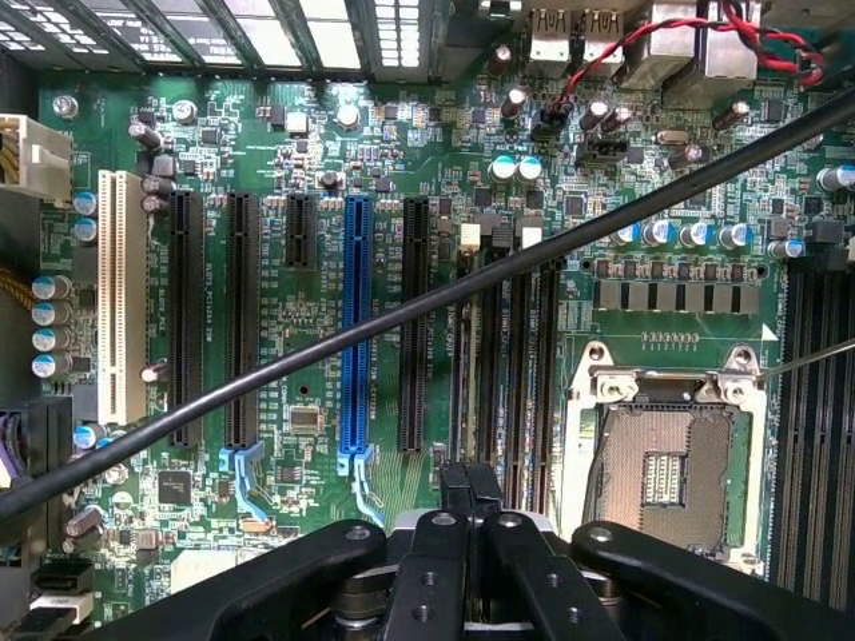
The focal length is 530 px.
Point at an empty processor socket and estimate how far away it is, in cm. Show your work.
Position in the image: (661, 468)
Opposite edges: (599, 468), (721, 479)
Size in the image = √((721 - 599)² + (479 - 468)²) = 122 px
Actual size ≈ 4.8 cm
Depth = focal length · actual size / size in the image = 530 · 4.8 / 122 = 20.9 cm
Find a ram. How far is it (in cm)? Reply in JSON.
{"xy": [486, 361], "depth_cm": 19.4}
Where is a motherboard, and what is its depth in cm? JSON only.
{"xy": [307, 160], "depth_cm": 19.0}
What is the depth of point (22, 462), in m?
0.156
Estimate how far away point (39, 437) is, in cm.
17.4
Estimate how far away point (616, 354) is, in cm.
19.6
